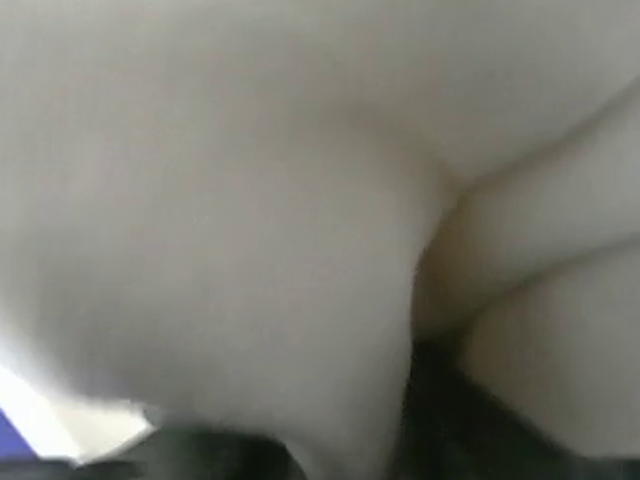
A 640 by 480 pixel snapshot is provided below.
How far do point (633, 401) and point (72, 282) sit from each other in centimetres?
8.9

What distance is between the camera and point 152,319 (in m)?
0.098

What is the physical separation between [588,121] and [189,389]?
7.0 centimetres

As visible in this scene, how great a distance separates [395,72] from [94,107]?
0.138 ft

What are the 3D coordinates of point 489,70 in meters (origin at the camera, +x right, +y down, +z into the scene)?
(0.025, -0.025, 0.109)

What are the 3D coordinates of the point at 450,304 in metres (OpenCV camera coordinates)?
(0.021, 0.010, 0.121)

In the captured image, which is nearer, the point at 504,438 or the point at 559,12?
the point at 504,438

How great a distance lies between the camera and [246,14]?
106 mm

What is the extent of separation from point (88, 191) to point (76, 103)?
0.040 ft

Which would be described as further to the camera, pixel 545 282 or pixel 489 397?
pixel 545 282

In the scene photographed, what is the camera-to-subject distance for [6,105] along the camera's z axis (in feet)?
0.334

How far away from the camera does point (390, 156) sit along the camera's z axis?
11.0cm

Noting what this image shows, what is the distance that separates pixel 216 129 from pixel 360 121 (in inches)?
0.82

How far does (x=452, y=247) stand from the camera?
116mm

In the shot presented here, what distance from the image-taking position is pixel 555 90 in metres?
0.110

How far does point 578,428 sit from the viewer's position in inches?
4.90

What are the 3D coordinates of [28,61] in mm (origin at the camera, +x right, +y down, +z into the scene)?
(-39, -24, 103)

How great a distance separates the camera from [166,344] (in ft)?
0.322

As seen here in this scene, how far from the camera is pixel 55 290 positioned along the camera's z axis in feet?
0.325

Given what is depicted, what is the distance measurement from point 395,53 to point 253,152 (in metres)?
0.026
